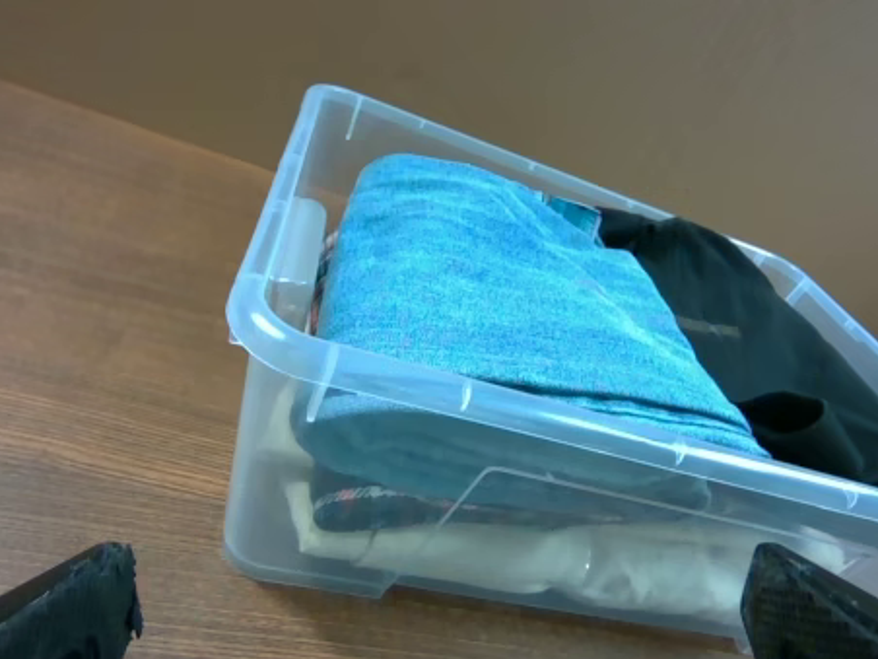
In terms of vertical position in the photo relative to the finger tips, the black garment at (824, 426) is further up.
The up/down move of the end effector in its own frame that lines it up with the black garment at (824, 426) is 7 cm down.
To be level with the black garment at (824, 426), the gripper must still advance 15 cm.
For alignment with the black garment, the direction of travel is right.
